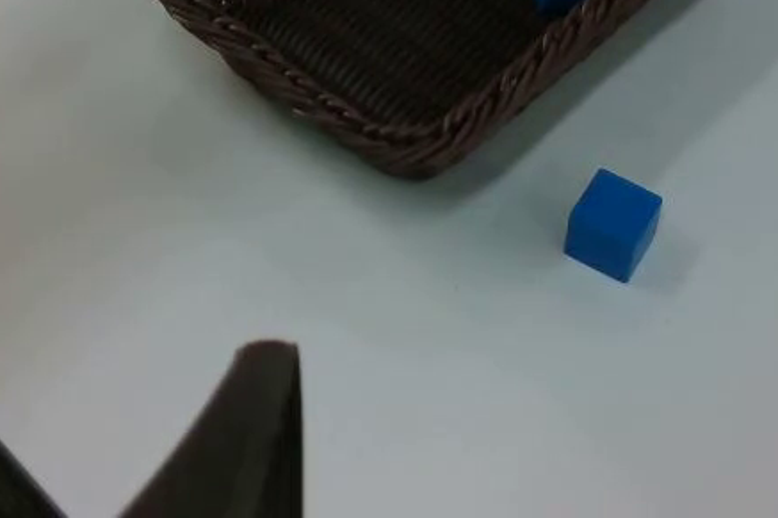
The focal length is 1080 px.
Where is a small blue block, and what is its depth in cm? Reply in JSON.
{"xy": [615, 216], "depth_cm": 44.3}
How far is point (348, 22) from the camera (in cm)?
55.0
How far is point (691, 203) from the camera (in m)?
0.48
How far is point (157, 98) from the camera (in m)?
0.54
